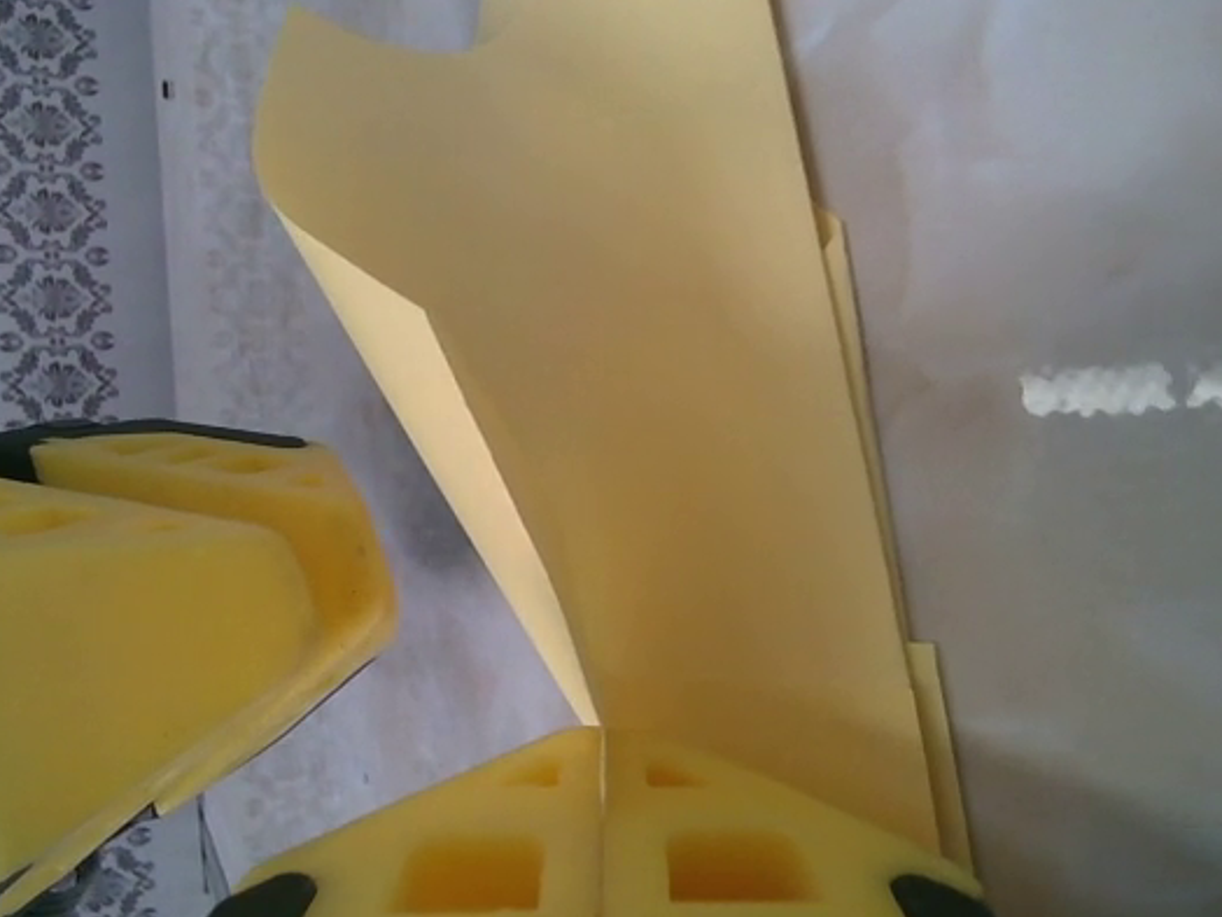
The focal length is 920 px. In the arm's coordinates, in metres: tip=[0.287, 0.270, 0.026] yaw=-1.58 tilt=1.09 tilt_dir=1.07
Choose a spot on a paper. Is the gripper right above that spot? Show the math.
Paper: pixel (574, 190)
Where the gripper would land: (755, 739)
Error right in the picture ~ -0.010 m
Error up in the picture ~ 0.062 m
Picture right, in the arm's axes = (cos(yaw), sin(yaw)) = (cos(-1.58), sin(-1.58)) = (-0.009, -1.000)
Picture up, in the arm's axes = (-sin(yaw), cos(yaw)) = (1.000, -0.009)
Move = error right * picture right + error up * picture up = -0.010 * (-0.009, -1.000) + 0.062 * (1.000, -0.009) = (0.062, 0.009) m
Target = tip + move = (0.287, 0.270) + (0.062, 0.009) = (0.349, 0.279) m
Length of the move = sqrt(0.062**2 + 0.009**2) = 0.063 m
Lined up (within 0.02 m)? 0.063 >= 0.02, so no
